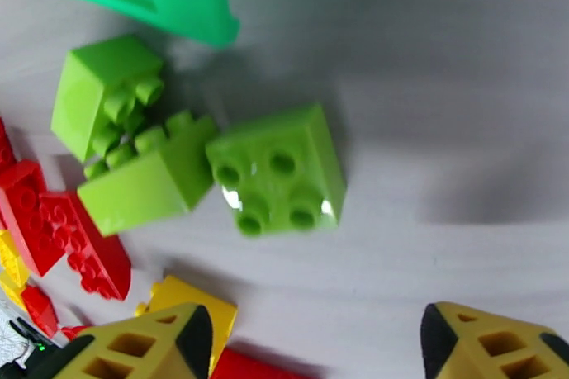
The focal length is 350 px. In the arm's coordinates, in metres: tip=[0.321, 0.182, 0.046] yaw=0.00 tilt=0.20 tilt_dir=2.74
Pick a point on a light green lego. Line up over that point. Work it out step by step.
Light green lego: pixel (155, 176)
Where the gripper would land: (346, 248)
Gap right in the picture ≈ -0.047 m
Gap up in the picture ≈ 0.041 m
Picture right, in the arm's axes = (cos(yaw), sin(yaw)) = (cos(0.00), sin(0.00)) = (1.000, 0.000)
Picture up, in the arm's axes = (-sin(yaw), cos(yaw)) = (0.000, 1.000)
Move = gap right * picture right + gap up * picture up = -0.047 * (1.000, 0.000) + 0.041 * (0.000, 1.000) = (-0.047, 0.041) m
New position = tip + move = (0.321, 0.182) + (-0.047, 0.041) = (0.274, 0.223) m
Length of the move = sqrt((-0.047)^2 + 0.041^2) = 0.062 m
Lined up already (within 0.02 m)? 0.062 >= 0.02, so no
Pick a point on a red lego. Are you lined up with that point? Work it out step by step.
Red lego: pixel (98, 258)
Where the gripper would land: (346, 248)
Gap right in the picture ≈ -0.112 m
Gap up in the picture ≈ -0.017 m
Picture right, in the arm's axes = (cos(yaw), sin(yaw)) = (cos(0.00), sin(0.00)) = (1.000, 0.000)
Picture up, in the arm's axes = (-sin(yaw), cos(yaw)) = (0.000, 1.000)
Move = gap right * picture right + gap up * picture up = -0.112 * (1.000, 0.000) + (-0.017) * (0.000, 1.000) = (-0.112, -0.017) m
New position = tip + move = (0.321, 0.182) + (-0.112, -0.017) = (0.209, 0.165) m
Length of the move = sqrt((-0.112)^2 + (-0.017)^2) = 0.113 m
Lined up (within 0.02 m)? 0.113 >= 0.02, so no
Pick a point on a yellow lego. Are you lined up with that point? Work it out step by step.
Yellow lego: pixel (169, 293)
Where the gripper would land: (346, 248)
Gap right in the picture ≈ -0.079 m
Gap up in the picture ≈ -0.035 m
Picture right, in the arm's axes = (cos(yaw), sin(yaw)) = (cos(0.00), sin(0.00)) = (1.000, 0.000)
Picture up, in the arm's axes = (-sin(yaw), cos(yaw)) = (0.000, 1.000)
Move = gap right * picture right + gap up * picture up = -0.079 * (1.000, 0.000) + (-0.035) * (0.000, 1.000) = (-0.079, -0.035) m
New position = tip + move = (0.321, 0.182) + (-0.079, -0.035) = (0.242, 0.147) m
Length of the move = sqrt((-0.079)^2 + (-0.035)^2) = 0.086 m
Lined up (within 0.02 m)? 0.086 >= 0.02, so no
